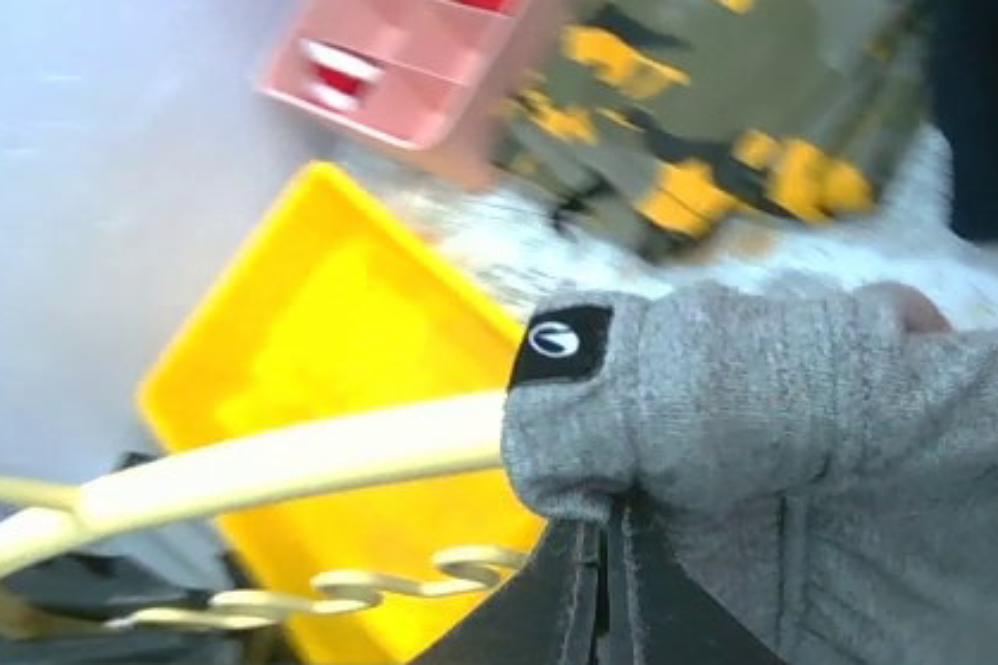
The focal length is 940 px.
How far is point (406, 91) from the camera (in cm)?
72.6
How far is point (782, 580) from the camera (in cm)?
15.7
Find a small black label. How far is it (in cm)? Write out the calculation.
Position in the image: (563, 344)
Opposite edges: (521, 349), (606, 340)
Size in pixels = sqrt((606 - 521)^2 + (349 - 340)^2) = 85 px
True size: about 1.2 cm
Depth = focal length * true size / size in pixels = 940 * 1.2 / 85 = 13.3 cm
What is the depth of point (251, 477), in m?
0.142
